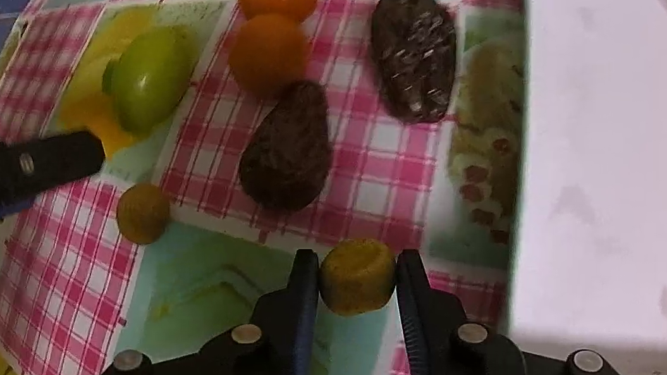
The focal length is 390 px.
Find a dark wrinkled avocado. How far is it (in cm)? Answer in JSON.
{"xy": [286, 159], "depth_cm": 13.0}
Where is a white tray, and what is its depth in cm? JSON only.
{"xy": [626, 164], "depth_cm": 13.0}
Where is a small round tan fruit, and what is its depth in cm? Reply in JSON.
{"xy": [141, 210], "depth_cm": 14.3}
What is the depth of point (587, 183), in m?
0.132
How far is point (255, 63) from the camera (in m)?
0.148
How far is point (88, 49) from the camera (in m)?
0.215
